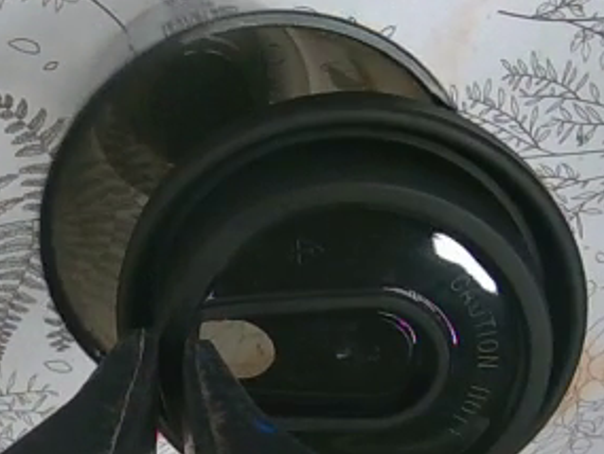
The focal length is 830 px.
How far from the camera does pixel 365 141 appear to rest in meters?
0.15

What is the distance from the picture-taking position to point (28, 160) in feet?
0.80

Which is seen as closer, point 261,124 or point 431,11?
point 261,124

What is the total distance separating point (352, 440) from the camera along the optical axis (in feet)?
0.54

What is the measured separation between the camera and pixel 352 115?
14.6cm

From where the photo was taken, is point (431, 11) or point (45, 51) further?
point (431, 11)

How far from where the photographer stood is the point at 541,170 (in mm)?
292

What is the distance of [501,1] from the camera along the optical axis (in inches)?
10.38

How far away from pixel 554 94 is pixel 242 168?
166mm

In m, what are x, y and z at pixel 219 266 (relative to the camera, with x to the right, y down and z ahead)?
(-0.014, 0.007, 0.142)

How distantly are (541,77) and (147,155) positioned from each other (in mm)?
148

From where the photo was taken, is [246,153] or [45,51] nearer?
[246,153]

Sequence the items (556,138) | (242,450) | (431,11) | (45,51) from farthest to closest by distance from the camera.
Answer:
(556,138) > (431,11) > (45,51) > (242,450)

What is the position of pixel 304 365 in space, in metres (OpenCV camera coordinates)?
(0.000, 0.026, 0.156)

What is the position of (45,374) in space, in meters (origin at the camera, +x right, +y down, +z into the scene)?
(-0.088, 0.051, 0.276)

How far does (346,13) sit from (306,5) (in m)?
0.01

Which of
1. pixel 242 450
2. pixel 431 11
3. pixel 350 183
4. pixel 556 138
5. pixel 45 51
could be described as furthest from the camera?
pixel 556 138

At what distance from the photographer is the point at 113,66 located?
24.0 cm

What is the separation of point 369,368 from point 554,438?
21.6 centimetres

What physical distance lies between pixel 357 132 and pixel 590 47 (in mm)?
159

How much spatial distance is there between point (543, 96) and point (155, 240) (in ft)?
0.57

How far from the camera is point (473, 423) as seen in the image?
6.43 inches

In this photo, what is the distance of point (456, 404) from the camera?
16.1 centimetres
